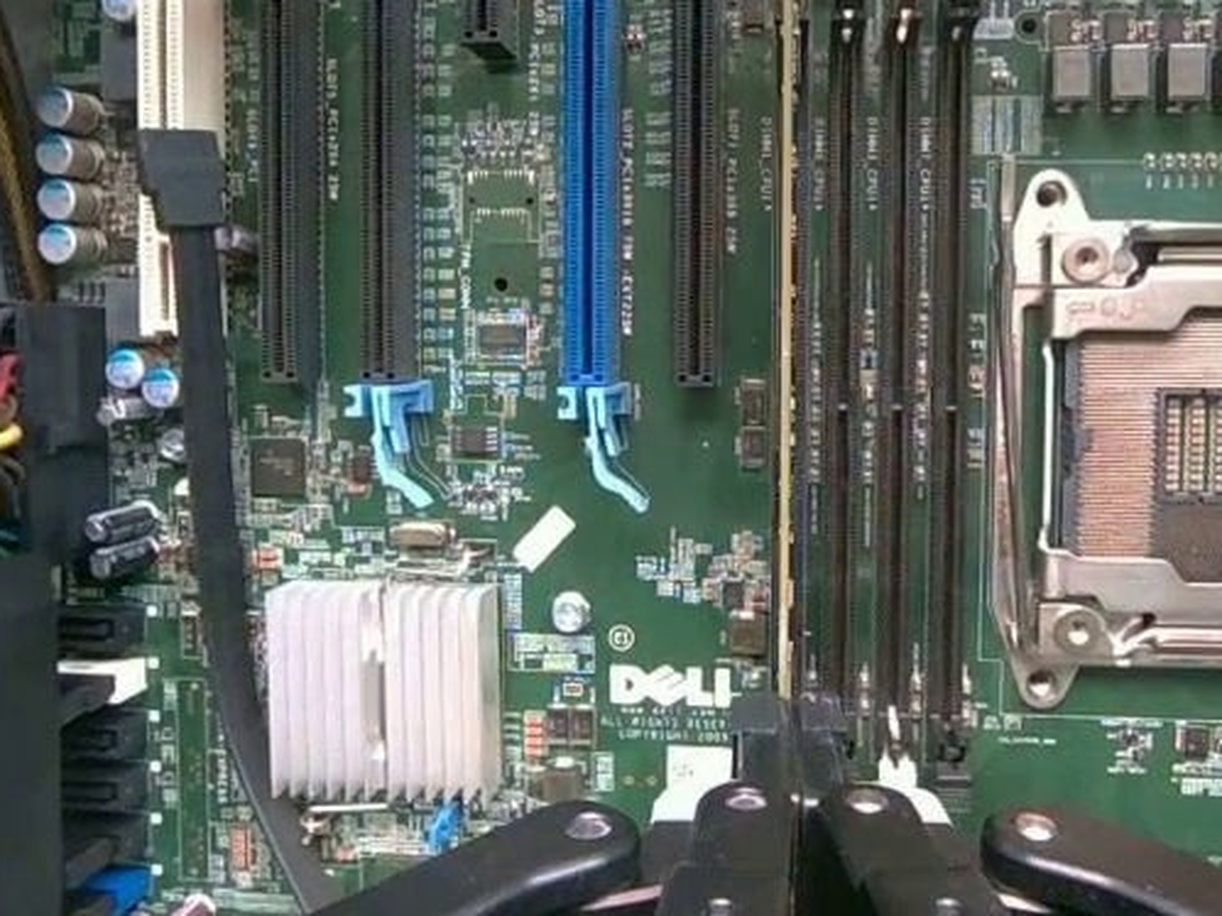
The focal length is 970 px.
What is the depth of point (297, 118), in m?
0.192
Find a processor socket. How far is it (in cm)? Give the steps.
Position in the image: (1203, 390)
Opposite edges: (1201, 666), (1205, 223)
Size in the image = sqrt((1205 - 1201)^2 + (666 - 223)^2) = 443 px
True size ≈ 8.3 cm
Distance = focal length * true size / size in the image = 970 * 8.3 / 443 = 18.2 cm
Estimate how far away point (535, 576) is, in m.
0.194
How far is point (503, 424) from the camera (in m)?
0.193
